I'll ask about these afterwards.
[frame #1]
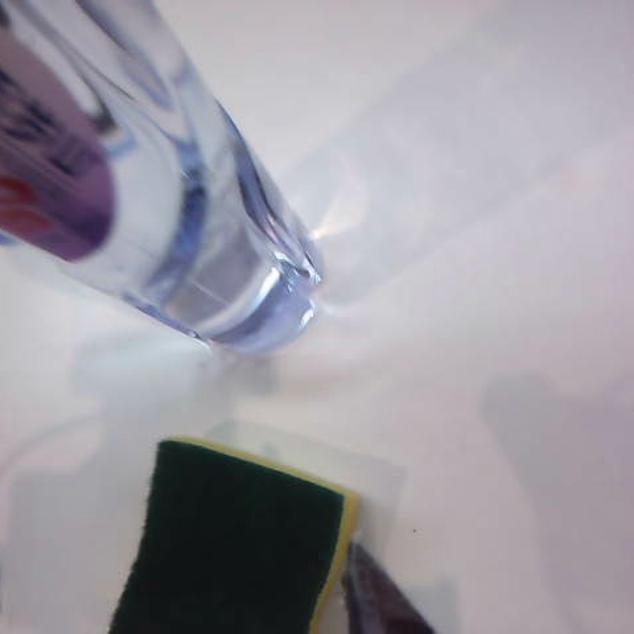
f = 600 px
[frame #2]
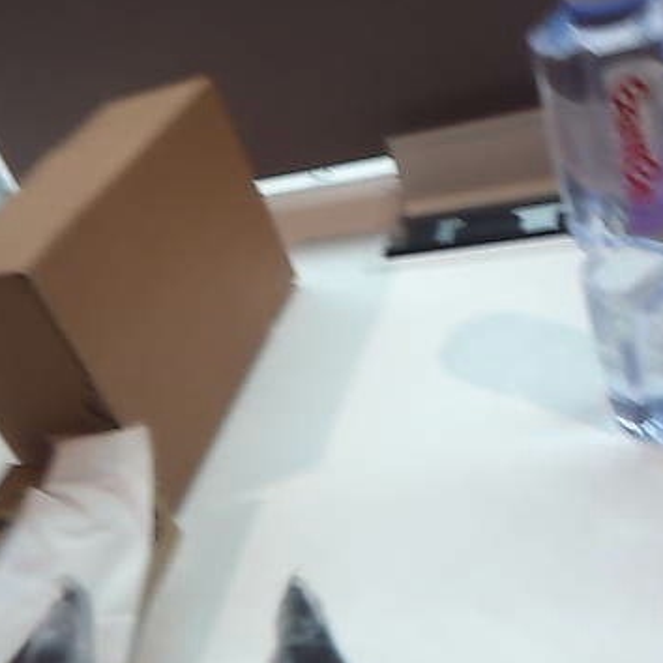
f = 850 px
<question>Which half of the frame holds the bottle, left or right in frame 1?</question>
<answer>left</answer>
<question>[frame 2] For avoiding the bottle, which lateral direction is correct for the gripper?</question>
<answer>left</answer>
